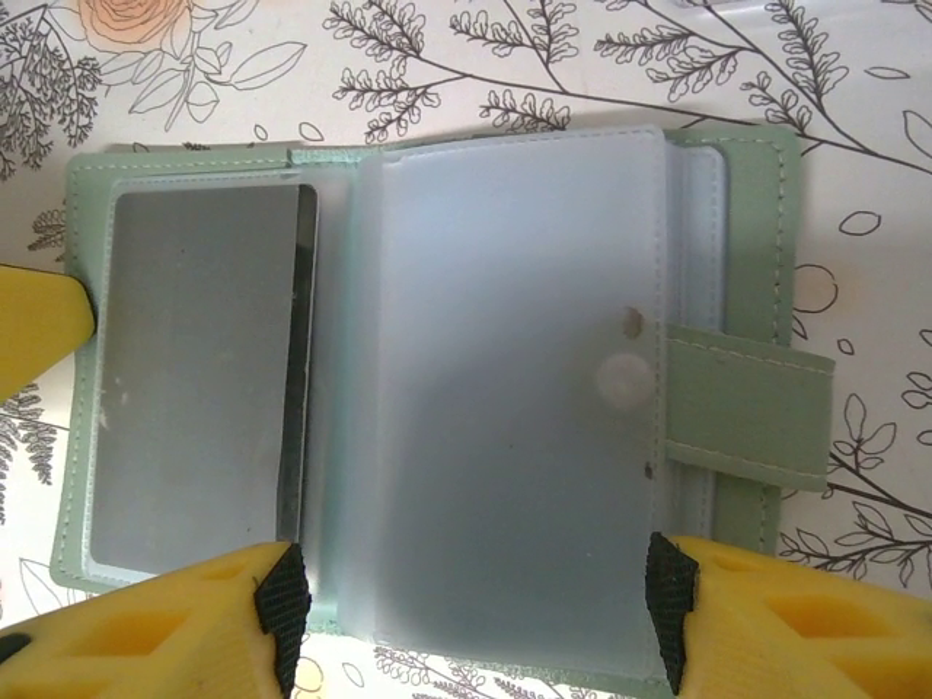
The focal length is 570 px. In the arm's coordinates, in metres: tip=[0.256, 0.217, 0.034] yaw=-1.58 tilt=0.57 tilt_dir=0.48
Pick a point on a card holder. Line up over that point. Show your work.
Card holder: at (492, 270)
Going straight down, the gripper lands at: (498, 541)
Error right in the picture: about 0.000 m
Error up in the picture: about 0.051 m
Picture right, in the arm's axes = (cos(yaw), sin(yaw)) = (cos(-1.58), sin(-1.58)) = (-0.009, -1.000)
Picture up, in the arm's axes = (-sin(yaw), cos(yaw)) = (1.000, -0.009)
Move = error right * picture right + error up * picture up = 0.000 * (-0.009, -1.000) + 0.051 * (1.000, -0.009) = (0.051, 0.000) m
New position = tip + move = (0.256, 0.217) + (0.051, 0.000) = (0.307, 0.217) m
Length of the move = sqrt(0.051^2 + 0.000^2) = 0.051 m
Already lined up (within 0.02 m)? 0.051 >= 0.02, so no
